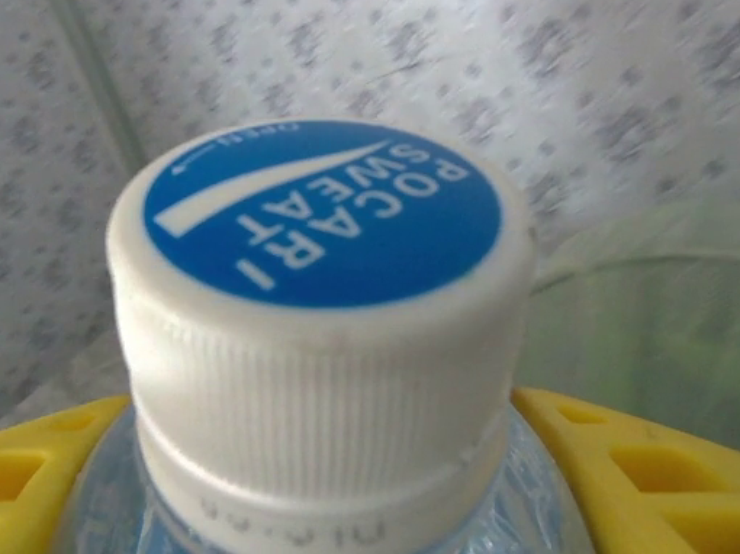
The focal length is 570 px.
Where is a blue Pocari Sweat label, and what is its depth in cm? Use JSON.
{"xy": [308, 213], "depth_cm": 6.5}
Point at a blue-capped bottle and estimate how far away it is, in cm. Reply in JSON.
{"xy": [321, 276], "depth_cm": 5.6}
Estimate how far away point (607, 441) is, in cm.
7.2
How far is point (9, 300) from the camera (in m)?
0.760
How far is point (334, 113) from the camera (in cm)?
58.1
